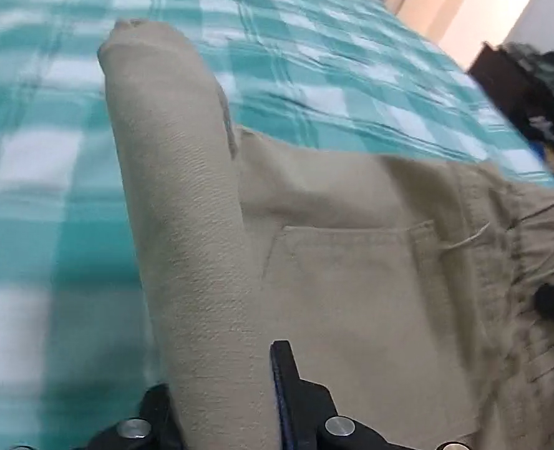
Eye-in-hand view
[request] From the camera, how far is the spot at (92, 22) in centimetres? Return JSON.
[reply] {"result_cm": 51}
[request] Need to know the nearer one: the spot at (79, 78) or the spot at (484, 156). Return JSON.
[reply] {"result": "spot at (79, 78)"}
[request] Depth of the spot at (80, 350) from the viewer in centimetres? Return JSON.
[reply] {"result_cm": 23}
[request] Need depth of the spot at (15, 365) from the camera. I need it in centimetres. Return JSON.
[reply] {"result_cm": 20}
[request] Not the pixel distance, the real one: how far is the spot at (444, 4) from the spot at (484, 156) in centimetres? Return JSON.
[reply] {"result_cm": 262}
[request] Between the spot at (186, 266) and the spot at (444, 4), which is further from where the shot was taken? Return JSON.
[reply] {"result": "spot at (444, 4)"}
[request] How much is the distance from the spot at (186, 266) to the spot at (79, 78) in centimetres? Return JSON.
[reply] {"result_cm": 42}
